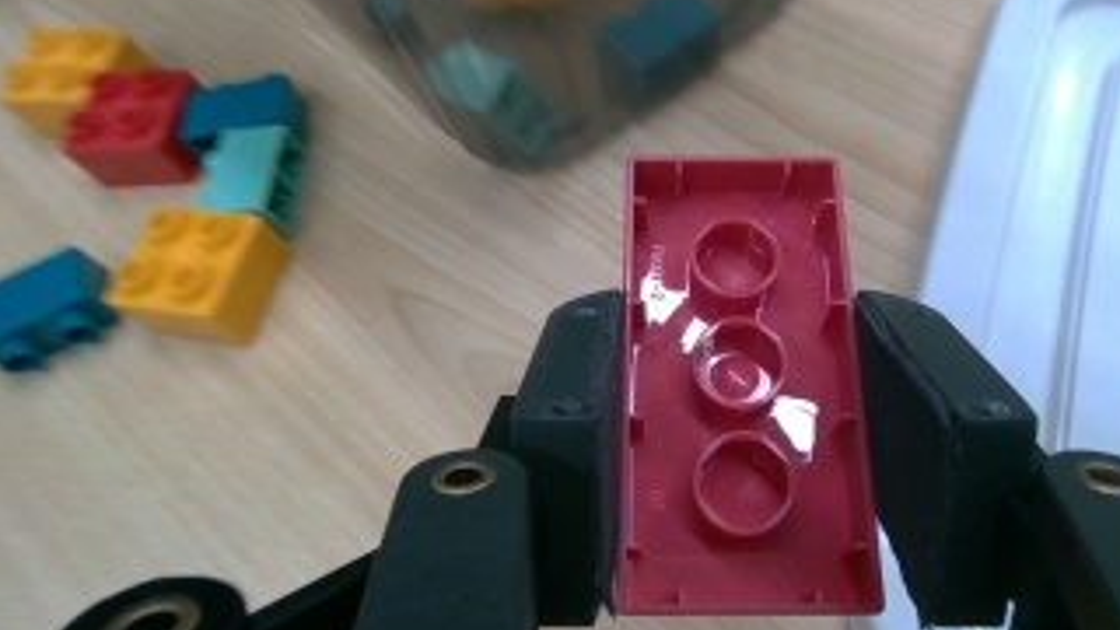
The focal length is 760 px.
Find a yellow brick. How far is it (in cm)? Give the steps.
Location: (197, 278)
Edges: (172, 334), (224, 215)
Span in the image = sqrt((224 - 172)^2 + (334 - 215)^2) = 130 px
Real span ≈ 3.5 cm
Distance from the camera = focal length * real span / span in the image = 760 * 3.5 / 130 = 20.5 cm
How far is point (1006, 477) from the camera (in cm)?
7.2
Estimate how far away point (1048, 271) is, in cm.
19.2
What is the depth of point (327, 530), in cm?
18.1
